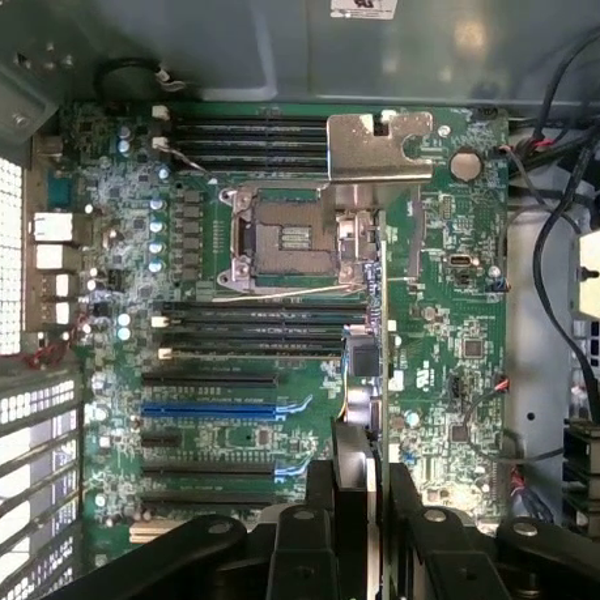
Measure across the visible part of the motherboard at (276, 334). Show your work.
Real span ≈ 28.7 cm
Edges: (75, 334), (503, 334)
Span in pixels = 503 - 75 = 428 px
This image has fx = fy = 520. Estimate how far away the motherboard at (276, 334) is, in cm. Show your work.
Distance from the camera = focal length · real span / span in pixels = 520 · 28.7 / 428 = 34.9 cm
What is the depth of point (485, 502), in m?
0.347
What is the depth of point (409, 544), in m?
0.101
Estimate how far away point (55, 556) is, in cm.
31.4
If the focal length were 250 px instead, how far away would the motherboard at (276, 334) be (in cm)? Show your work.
Distance from the camera = focal length · real span / span in pixels = 250 · 28.7 / 428 = 16.8 cm
